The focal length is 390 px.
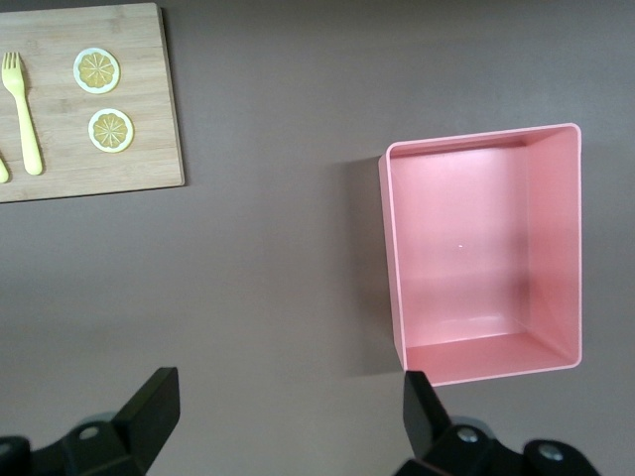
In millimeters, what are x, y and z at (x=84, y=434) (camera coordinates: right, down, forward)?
(-64, 53, 103)

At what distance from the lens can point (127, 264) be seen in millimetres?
566

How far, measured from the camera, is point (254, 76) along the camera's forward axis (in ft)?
1.754

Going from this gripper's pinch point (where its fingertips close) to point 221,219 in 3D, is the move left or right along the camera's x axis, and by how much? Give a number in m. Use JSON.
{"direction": "left", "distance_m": 0.133}

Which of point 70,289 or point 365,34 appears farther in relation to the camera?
point 70,289

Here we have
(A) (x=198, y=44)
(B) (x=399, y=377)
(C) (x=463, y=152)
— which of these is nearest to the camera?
(A) (x=198, y=44)

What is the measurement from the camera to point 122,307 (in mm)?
576

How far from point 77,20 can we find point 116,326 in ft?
1.412

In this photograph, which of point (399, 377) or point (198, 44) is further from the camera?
point (399, 377)

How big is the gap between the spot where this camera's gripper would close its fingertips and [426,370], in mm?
420

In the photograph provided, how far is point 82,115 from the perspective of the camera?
20.48 inches

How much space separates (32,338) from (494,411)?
73.9 cm

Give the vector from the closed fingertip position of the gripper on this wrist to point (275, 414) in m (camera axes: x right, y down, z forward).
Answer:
(-0.061, 0.220, 0.450)

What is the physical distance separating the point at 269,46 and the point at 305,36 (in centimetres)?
5.1

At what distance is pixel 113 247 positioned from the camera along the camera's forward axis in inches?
22.10

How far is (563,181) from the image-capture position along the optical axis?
50.1cm

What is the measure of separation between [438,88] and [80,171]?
517 millimetres

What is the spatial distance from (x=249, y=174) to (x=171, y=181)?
0.110m

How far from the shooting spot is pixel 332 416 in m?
0.618

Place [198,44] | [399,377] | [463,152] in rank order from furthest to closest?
[399,377], [463,152], [198,44]

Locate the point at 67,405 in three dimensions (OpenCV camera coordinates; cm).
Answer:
(-39.5, 25.9, 59.5)

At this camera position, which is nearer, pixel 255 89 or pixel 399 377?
pixel 255 89

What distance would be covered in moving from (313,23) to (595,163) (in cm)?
46.5

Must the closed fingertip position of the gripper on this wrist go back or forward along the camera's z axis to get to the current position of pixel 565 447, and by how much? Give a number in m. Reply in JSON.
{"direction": "back", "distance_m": 0.068}

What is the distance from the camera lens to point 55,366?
58.5 cm

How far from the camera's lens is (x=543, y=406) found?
63.1 centimetres

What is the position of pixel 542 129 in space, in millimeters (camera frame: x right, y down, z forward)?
(276, -137, 473)
